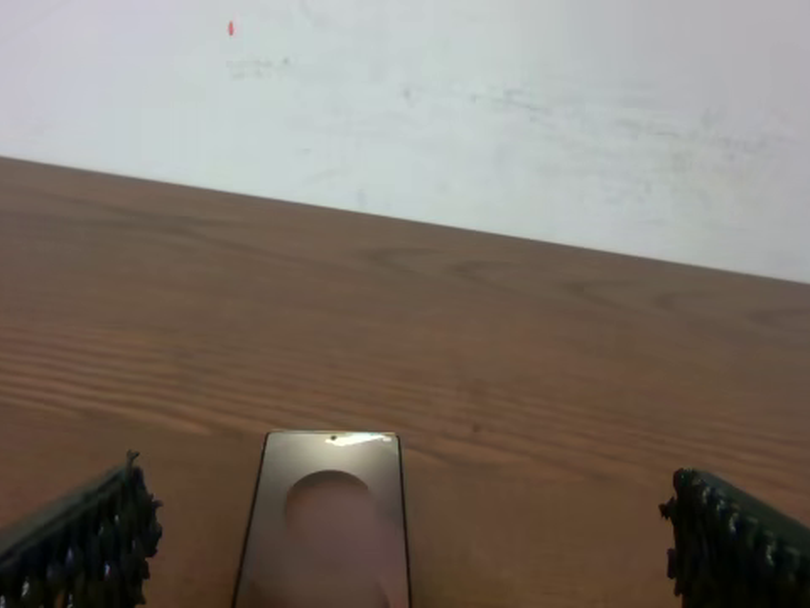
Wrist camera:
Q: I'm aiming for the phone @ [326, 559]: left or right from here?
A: left
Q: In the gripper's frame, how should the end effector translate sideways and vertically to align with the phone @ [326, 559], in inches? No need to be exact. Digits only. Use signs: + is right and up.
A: -2, -6
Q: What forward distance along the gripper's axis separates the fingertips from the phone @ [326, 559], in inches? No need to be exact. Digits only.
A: 4
